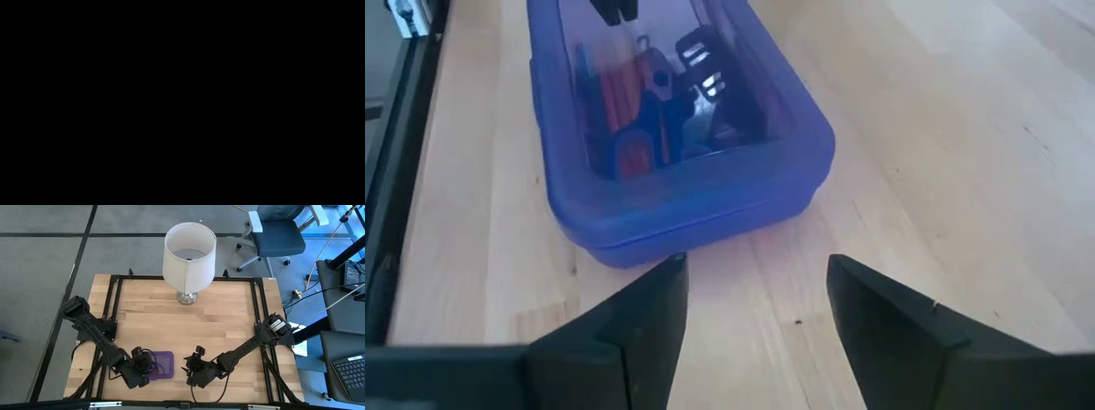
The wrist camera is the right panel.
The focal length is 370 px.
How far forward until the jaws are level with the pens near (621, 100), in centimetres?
13.8 centimetres
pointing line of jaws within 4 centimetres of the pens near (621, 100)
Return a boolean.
false
